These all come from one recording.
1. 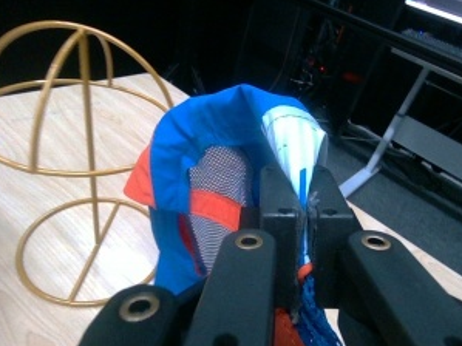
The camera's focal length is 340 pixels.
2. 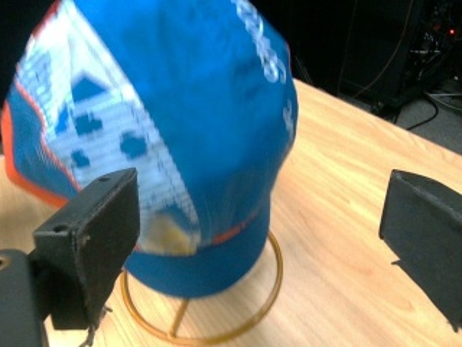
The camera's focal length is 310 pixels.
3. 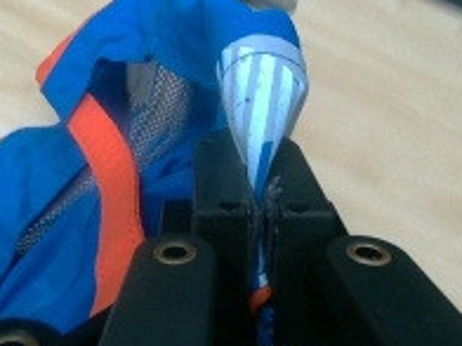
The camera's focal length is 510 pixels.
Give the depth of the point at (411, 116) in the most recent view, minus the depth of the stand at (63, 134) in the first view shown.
-0.8 ft
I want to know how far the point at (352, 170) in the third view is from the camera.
0.9 ft
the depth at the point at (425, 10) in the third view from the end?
4.4 ft
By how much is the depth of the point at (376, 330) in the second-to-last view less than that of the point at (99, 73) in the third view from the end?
4.2 ft
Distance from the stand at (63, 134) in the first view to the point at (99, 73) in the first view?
3.5 ft
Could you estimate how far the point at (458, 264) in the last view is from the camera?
0.9 ft
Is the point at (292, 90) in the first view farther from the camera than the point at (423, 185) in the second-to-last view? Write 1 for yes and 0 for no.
1
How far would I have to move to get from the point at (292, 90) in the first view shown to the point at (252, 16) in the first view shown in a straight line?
1.9 ft
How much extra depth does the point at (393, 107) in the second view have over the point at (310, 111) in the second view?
3.7 ft
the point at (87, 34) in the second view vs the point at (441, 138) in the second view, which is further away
the point at (441, 138) in the second view
